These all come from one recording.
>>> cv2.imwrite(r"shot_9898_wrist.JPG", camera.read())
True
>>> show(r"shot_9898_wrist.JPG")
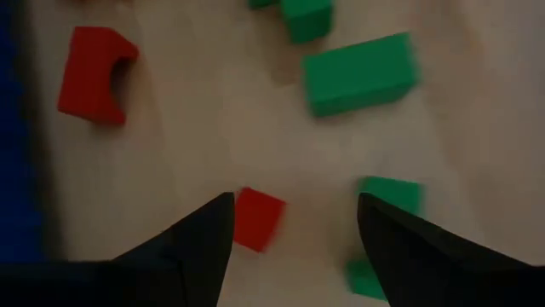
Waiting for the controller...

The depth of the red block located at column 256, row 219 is 0.155 m.
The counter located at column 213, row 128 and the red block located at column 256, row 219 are 0.072 m apart.
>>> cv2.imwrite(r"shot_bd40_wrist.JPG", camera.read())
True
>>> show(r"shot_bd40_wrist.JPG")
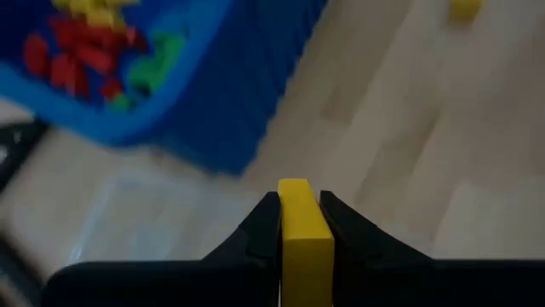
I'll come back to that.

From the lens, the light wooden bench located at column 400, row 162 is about 0.312 m away.
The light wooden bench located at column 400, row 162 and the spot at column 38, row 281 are 0.504 m apart.
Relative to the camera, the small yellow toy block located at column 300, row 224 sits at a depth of 0.078 m.
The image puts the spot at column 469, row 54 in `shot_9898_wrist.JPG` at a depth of 0.169 m.
